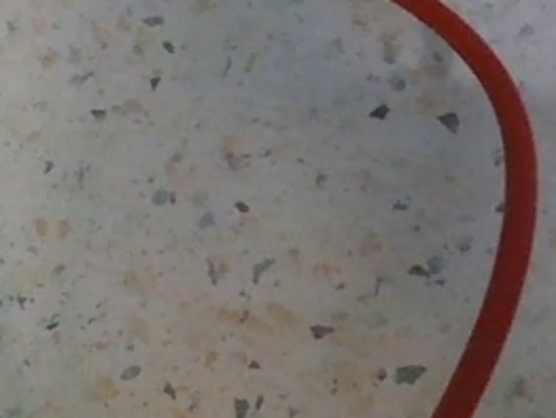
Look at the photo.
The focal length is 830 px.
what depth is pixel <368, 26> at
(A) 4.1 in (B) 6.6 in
A
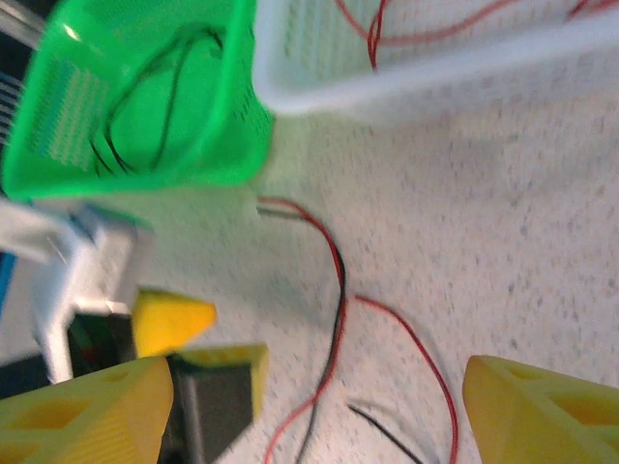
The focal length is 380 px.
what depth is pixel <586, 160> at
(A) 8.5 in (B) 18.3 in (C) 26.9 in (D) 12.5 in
A
